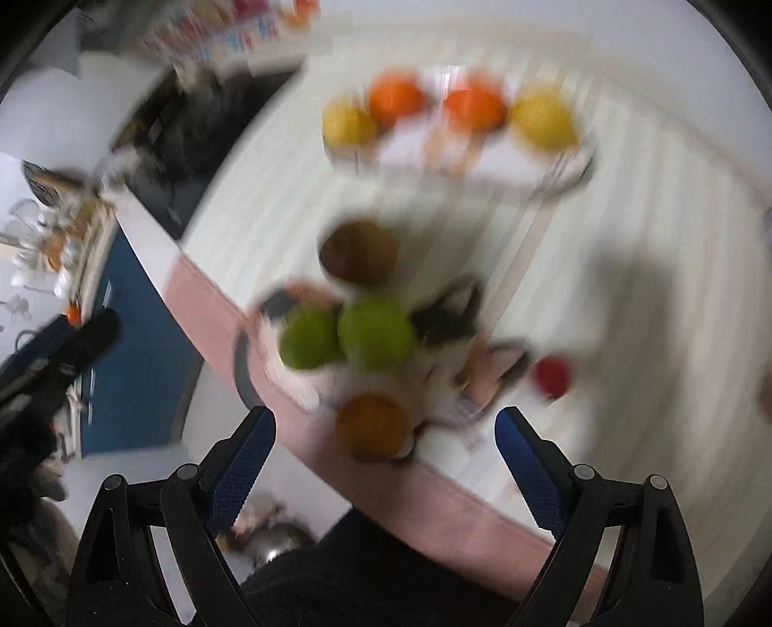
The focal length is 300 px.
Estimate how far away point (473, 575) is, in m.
0.202
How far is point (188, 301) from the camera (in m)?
0.379
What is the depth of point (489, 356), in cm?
22.7
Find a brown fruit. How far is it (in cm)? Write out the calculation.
Location: (360, 251)
Opposite edges: (325, 240), (395, 263)
Size in pixels = sqrt((395 - 325)^2 + (263 - 240)^2) = 74 px
True size ≈ 5.9 cm
Depth = focal length * true size / size in pixels = 300 * 5.9 / 74 = 23.9 cm
